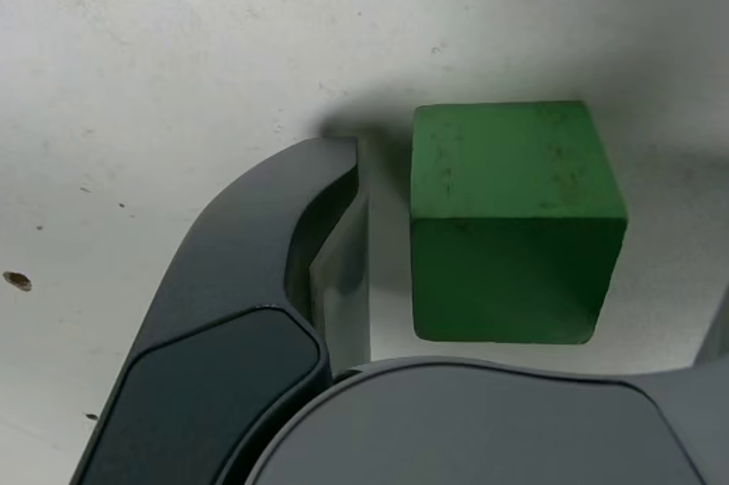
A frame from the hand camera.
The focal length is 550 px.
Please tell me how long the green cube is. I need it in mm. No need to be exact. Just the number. 53
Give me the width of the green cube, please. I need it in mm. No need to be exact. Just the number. 37
